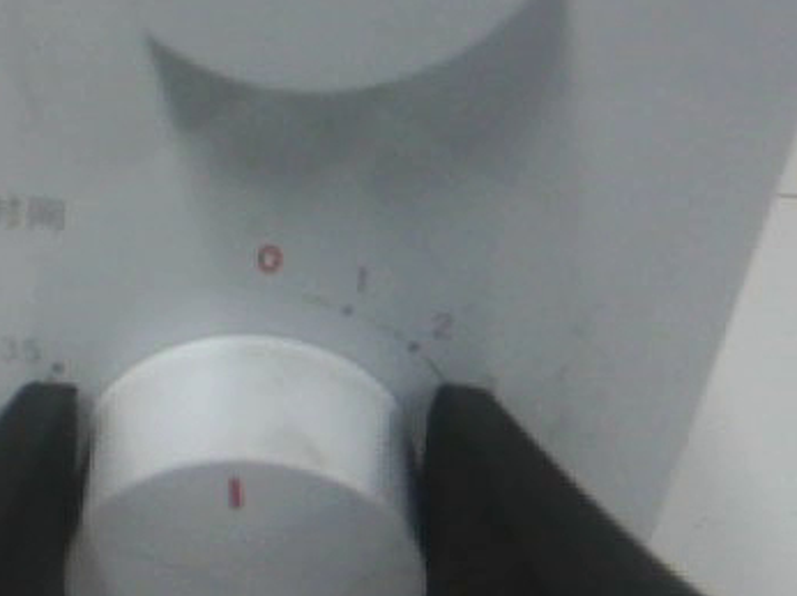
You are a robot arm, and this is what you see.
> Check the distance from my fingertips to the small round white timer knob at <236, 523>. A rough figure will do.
roughly 0.01 meters
